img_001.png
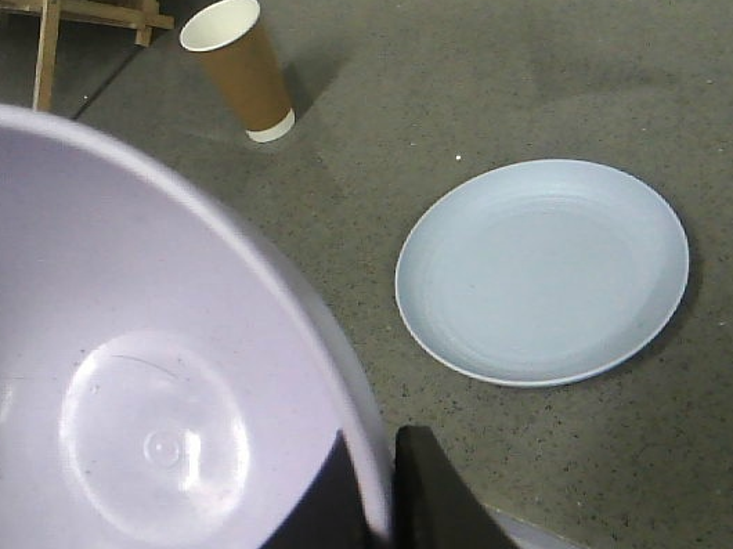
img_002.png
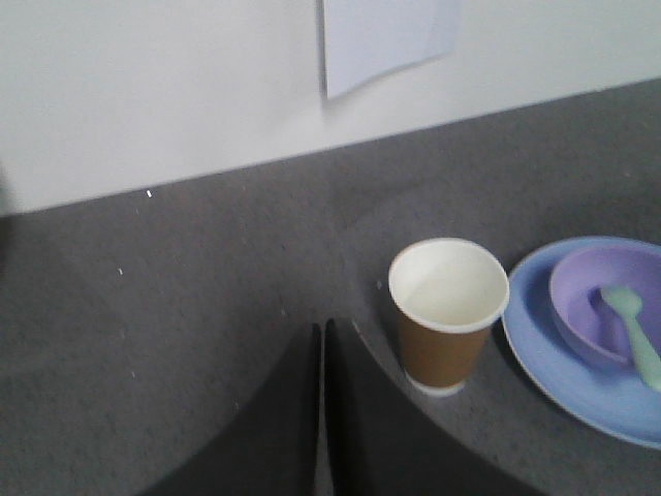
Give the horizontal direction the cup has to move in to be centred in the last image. Left
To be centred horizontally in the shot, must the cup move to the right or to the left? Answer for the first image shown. Right
